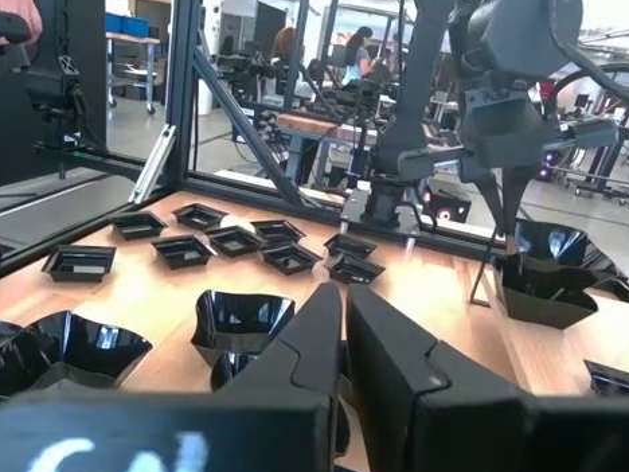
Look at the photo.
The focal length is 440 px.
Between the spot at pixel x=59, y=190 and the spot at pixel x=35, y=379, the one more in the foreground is the spot at pixel x=35, y=379.
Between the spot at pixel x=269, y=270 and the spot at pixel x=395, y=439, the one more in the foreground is the spot at pixel x=395, y=439.
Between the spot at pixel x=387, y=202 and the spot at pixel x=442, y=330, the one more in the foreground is the spot at pixel x=442, y=330.
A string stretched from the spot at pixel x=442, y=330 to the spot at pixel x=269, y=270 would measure 208 mm.
